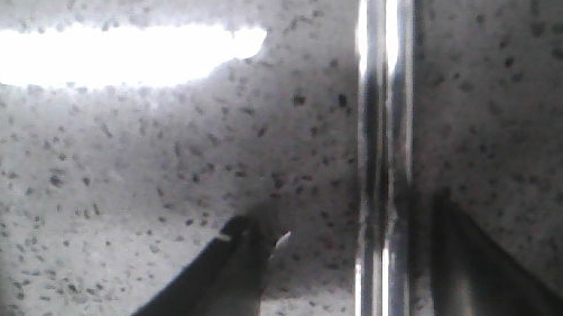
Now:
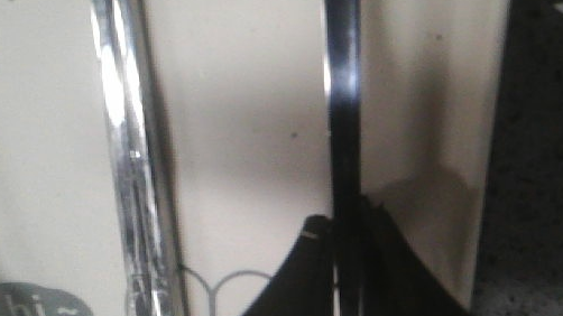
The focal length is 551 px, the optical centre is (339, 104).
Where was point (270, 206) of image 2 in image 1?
out of view
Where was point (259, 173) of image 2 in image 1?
out of view
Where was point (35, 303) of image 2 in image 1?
out of view
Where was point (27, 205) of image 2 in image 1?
out of view
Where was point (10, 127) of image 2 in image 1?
out of view
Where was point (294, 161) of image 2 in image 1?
out of view
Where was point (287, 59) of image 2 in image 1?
out of view
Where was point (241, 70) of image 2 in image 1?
out of view
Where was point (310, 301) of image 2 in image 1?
on the gripper
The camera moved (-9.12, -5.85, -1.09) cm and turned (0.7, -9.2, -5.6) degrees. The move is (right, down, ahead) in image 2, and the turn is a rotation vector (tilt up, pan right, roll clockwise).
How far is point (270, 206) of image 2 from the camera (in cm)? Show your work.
Match in image 1: out of view, so can't triangulate
Depth ≈ 13.3 cm
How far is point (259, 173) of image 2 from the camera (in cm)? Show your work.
Match in image 1: out of view, so can't triangulate
Depth ≈ 13.1 cm
